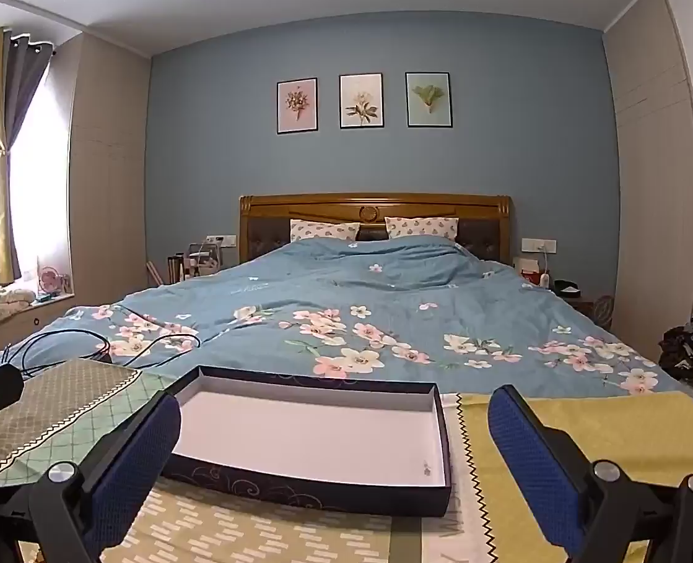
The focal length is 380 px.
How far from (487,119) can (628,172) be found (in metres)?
1.06

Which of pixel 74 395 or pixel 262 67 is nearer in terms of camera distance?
pixel 74 395

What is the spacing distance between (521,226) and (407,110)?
1079mm

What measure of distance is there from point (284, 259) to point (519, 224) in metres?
1.53

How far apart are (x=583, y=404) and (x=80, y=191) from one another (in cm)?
284.3

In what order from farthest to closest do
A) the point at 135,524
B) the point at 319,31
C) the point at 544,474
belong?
the point at 319,31 → the point at 135,524 → the point at 544,474

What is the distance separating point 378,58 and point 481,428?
102.02 inches

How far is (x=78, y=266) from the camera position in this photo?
2.15 meters

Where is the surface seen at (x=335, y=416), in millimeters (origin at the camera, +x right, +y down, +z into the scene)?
(-11, 151, 407)

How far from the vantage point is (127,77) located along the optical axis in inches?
93.70

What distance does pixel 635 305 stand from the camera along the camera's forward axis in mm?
1947

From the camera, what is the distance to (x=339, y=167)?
2496 mm

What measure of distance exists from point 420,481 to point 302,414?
0.539 feet

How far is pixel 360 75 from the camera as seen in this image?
7.742 feet

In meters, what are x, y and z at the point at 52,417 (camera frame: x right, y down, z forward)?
(-0.350, 0.163, 0.332)

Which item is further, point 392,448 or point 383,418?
point 383,418

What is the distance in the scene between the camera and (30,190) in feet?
6.28

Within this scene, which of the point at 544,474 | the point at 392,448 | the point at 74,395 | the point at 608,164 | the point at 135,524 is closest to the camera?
the point at 544,474

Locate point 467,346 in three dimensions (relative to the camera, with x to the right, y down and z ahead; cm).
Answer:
(31.2, 16.5, 93.4)

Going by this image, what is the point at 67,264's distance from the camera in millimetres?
2085

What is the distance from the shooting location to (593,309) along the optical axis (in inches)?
88.18

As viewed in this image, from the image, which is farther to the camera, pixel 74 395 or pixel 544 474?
pixel 74 395

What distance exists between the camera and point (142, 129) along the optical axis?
266.6 centimetres
